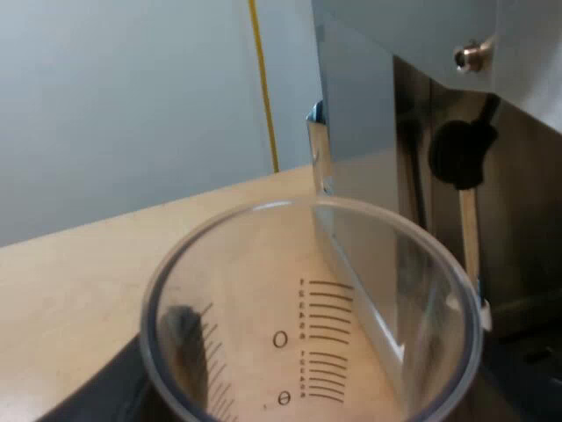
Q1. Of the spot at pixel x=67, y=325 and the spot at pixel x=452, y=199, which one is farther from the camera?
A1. the spot at pixel x=67, y=325

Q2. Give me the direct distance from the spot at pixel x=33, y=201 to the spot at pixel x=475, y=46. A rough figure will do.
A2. 97cm

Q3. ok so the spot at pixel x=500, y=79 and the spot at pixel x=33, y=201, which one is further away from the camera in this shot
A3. the spot at pixel x=33, y=201

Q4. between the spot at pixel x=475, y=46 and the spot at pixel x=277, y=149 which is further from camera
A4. the spot at pixel x=277, y=149

